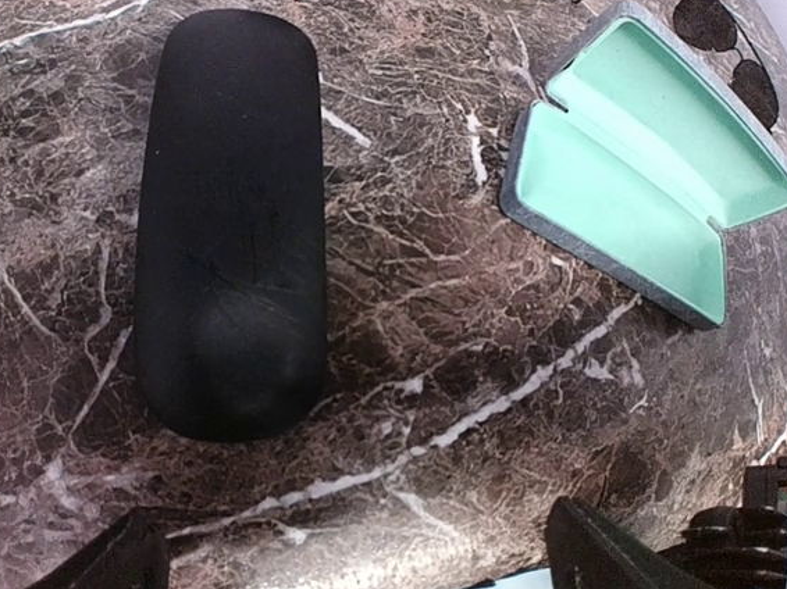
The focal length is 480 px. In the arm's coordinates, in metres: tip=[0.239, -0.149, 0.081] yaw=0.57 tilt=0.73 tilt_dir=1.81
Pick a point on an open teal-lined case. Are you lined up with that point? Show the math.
Open teal-lined case: at (638, 156)
Spot straight below the gripper: (302, 485)
Error right in the image ≈ 0.175 m
Error up in the image ≈ 0.150 m
Image right, in the arm's axes = (cos(yaw), sin(yaw)) = (cos(0.57), sin(0.57)) = (0.842, 0.540)
Image up, in the arm's axes = (-sin(yaw), cos(yaw)) = (-0.540, 0.842)
Move = error right · image right + error up · image up = 0.175 · (0.842, 0.540) + 0.150 · (-0.540, 0.842) = (0.066, 0.221) m
Goal = tip + move = (0.239, -0.149) + (0.066, 0.221) = (0.305, 0.072) m
Distance to move = √(0.066² + 0.221²) = 0.231 m
Lined up (within 0.02 m)? 0.231 ≥ 0.02, so no
